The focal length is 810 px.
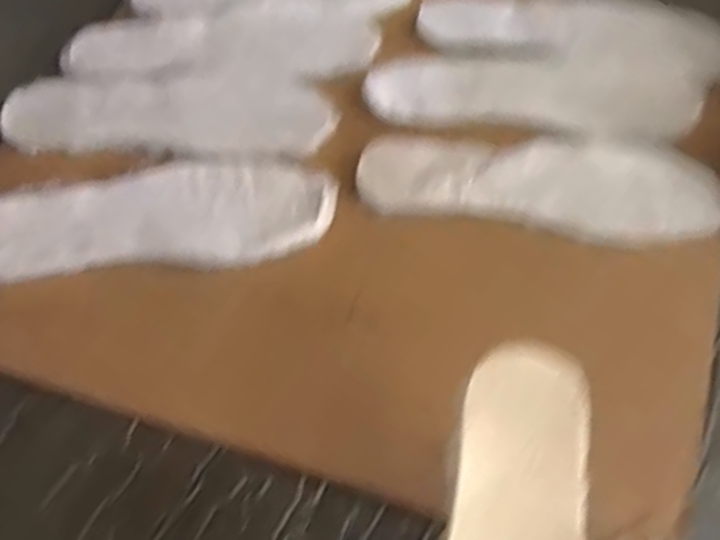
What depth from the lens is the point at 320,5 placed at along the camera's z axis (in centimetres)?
77.0

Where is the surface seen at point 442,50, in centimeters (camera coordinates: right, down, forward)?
(7.6, -20.0, 73.6)

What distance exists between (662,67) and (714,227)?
17.7cm

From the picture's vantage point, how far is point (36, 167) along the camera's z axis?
0.685m

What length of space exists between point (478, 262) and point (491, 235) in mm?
28

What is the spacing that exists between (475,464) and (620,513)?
13.1 cm

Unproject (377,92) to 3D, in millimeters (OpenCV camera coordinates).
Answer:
(15, -155, 704)

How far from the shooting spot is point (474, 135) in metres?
0.678

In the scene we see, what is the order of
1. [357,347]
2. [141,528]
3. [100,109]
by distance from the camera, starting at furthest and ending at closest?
[100,109] > [357,347] > [141,528]

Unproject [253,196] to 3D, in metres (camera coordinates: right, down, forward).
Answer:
(-0.085, -0.058, 0.638)

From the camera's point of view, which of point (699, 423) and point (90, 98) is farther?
point (90, 98)

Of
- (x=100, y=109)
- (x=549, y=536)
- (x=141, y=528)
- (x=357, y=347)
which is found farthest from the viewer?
(x=100, y=109)

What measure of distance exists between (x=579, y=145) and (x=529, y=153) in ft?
0.134

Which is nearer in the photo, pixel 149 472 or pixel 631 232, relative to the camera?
pixel 149 472

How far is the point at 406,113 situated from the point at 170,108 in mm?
206

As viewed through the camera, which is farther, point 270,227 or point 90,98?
point 90,98

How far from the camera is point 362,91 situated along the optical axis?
0.705 m

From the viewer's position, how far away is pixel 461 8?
76.9cm

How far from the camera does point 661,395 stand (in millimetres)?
546

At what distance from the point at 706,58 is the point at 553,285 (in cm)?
28.9

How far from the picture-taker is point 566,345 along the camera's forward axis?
56.9cm

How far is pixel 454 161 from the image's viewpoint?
26.09 inches

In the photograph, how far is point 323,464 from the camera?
1.832ft
